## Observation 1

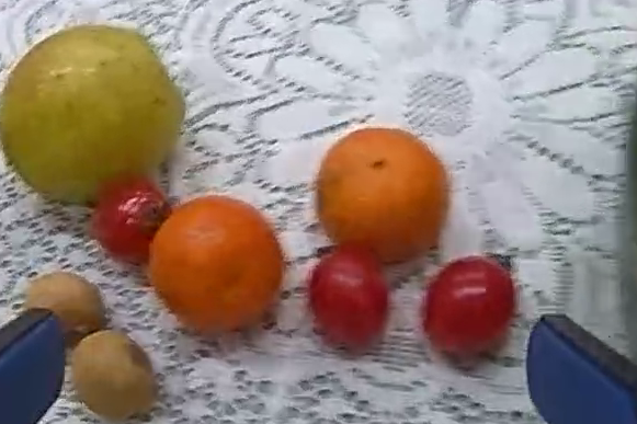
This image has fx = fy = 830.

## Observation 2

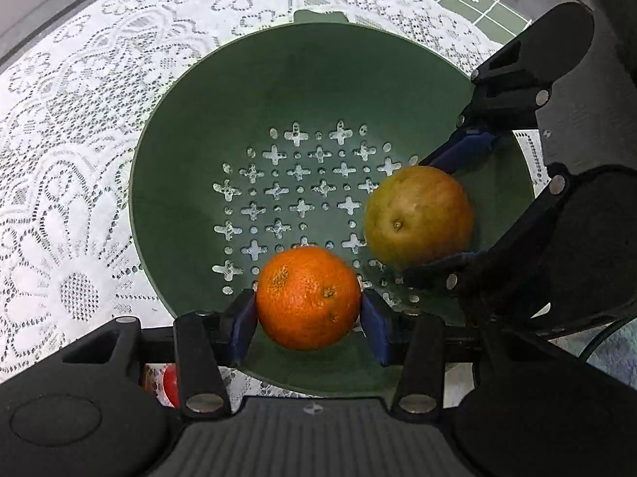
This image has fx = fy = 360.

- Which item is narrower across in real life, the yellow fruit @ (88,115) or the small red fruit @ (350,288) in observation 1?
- The small red fruit.
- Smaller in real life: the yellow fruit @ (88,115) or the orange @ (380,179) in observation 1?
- The orange.
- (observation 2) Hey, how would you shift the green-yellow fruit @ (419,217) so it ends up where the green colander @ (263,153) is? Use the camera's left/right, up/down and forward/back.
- 86 mm left, then 43 mm up, then 84 mm forward.
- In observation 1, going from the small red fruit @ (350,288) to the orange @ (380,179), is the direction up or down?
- Up.
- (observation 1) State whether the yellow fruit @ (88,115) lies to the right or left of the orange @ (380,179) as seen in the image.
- Left.
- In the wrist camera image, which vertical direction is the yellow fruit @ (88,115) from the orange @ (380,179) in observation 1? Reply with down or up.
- Up.
